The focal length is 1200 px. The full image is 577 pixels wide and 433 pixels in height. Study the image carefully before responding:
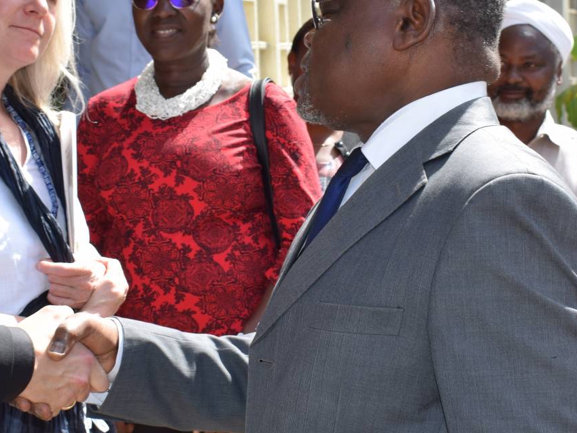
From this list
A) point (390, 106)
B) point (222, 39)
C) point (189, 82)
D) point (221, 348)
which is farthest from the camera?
point (222, 39)

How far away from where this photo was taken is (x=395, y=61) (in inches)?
79.7

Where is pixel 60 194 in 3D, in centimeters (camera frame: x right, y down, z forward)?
(-58, -6, 302)

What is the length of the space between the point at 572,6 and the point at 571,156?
34.5ft

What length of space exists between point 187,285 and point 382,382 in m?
1.63

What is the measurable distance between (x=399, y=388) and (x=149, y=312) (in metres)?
1.70

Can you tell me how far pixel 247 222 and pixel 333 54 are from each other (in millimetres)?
1392

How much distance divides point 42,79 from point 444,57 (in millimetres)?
1459

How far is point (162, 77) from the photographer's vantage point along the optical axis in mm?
3602

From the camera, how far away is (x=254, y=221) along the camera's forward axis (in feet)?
11.3

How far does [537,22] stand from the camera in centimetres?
419

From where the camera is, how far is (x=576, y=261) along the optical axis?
5.97ft

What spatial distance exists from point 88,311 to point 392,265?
3.68 feet

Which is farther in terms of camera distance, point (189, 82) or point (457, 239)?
point (189, 82)

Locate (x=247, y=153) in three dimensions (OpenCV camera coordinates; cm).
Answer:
(-12, -18, 344)

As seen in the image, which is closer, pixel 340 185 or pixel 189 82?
pixel 340 185

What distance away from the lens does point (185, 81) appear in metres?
3.57

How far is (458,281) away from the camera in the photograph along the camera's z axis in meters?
1.76

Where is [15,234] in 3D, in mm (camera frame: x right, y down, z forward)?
(-638, 43, 2784)

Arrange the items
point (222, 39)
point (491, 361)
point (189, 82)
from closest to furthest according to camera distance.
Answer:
point (491, 361) → point (189, 82) → point (222, 39)

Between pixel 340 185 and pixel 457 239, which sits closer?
pixel 457 239

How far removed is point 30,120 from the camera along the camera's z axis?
3046mm

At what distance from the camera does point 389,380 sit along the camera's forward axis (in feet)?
5.90
